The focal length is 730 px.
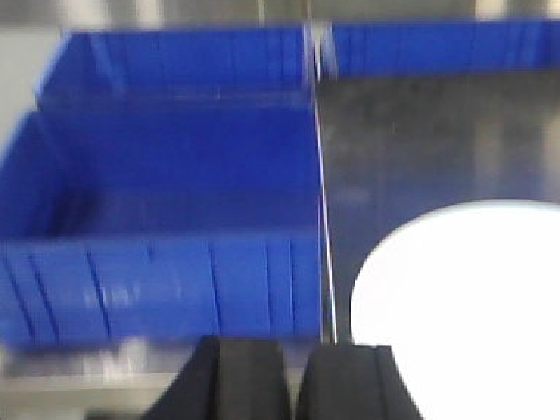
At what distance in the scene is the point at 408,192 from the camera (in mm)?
474

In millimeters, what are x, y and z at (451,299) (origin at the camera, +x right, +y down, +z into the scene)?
(93, 49, 392)

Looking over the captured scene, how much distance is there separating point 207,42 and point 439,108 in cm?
91.2

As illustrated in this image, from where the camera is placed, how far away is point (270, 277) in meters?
0.875

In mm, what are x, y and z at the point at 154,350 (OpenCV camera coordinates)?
(-162, 180, 928)

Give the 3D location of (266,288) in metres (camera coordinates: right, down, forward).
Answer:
(-0.017, 0.095, 0.882)

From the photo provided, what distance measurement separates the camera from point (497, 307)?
1.272 ft

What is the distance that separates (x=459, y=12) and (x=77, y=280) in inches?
20.97

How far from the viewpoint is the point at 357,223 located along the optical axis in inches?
17.73

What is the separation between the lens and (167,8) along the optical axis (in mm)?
572

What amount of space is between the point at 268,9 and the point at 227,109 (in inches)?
20.81

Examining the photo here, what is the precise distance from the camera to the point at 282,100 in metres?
1.088

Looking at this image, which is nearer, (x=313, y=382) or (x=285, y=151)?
(x=313, y=382)

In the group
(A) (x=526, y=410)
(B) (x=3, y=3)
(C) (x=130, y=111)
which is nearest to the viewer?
(A) (x=526, y=410)

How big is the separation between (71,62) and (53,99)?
192 mm

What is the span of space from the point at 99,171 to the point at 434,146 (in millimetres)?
753

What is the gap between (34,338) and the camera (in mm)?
925

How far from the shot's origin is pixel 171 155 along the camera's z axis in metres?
1.141

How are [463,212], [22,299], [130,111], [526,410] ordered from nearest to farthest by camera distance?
[526,410]
[463,212]
[22,299]
[130,111]

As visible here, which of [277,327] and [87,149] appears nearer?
[277,327]

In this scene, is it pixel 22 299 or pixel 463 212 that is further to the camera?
pixel 22 299

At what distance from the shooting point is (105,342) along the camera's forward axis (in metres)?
0.936

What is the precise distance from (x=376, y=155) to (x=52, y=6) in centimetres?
27.8
